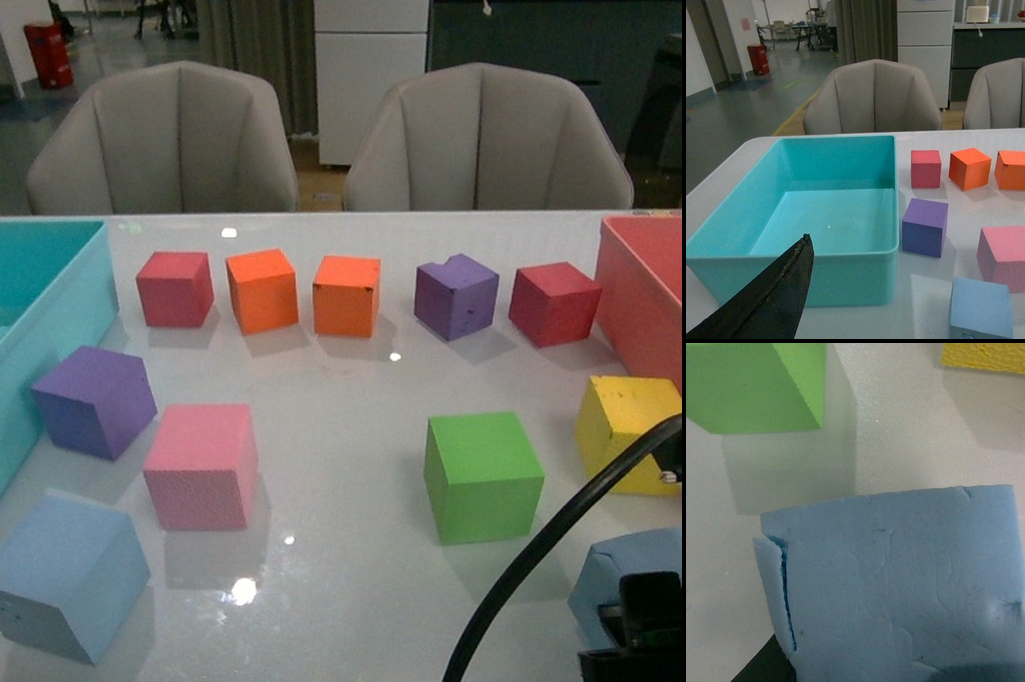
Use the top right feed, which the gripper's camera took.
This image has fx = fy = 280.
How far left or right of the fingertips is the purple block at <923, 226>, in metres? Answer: 0.031 metres to the right
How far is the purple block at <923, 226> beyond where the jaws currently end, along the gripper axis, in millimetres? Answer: ~225 millimetres
